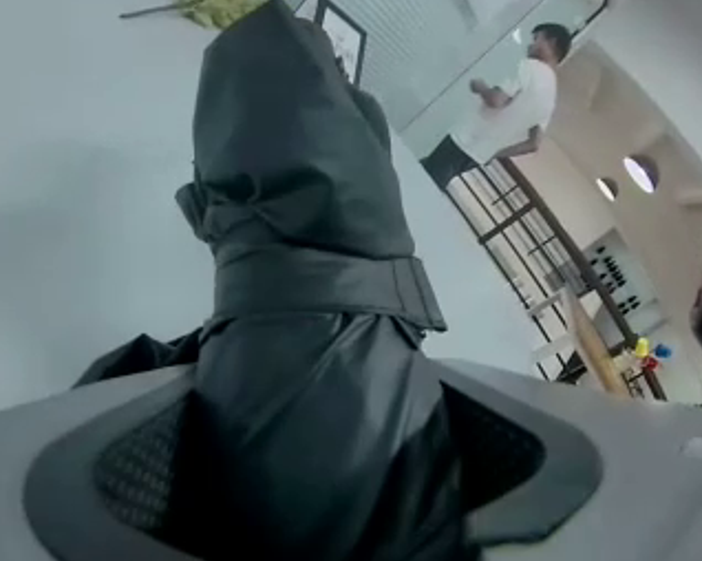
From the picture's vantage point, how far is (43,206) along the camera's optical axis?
131 millimetres

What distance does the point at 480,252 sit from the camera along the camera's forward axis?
771mm

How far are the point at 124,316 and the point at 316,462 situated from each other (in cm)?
12.3

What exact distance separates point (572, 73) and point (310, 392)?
233.55 inches

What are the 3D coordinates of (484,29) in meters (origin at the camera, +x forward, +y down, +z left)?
(1.260, -1.152, -0.680)

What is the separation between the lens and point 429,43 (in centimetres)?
116.3

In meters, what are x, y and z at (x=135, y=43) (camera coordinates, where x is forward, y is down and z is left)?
(0.243, -0.237, 0.222)

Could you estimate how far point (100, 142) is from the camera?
0.569ft

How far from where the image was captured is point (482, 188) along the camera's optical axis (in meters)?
2.927

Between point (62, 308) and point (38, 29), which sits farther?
point (38, 29)

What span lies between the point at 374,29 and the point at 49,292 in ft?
3.998

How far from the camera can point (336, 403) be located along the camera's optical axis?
0.298ft

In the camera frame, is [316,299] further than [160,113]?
No

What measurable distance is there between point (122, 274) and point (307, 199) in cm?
12.5

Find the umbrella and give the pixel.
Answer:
(296, 281)

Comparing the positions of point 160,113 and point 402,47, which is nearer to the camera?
point 160,113

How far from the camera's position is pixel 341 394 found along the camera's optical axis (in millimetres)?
91

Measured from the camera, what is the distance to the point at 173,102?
249 mm
